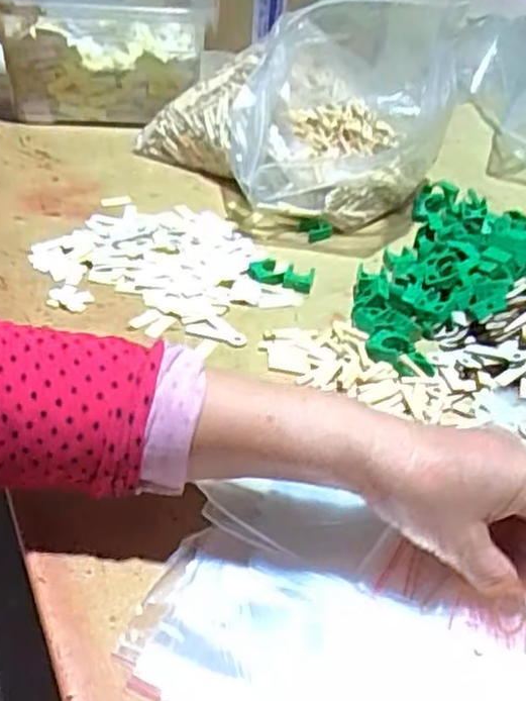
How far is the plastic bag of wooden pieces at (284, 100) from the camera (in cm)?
73.1
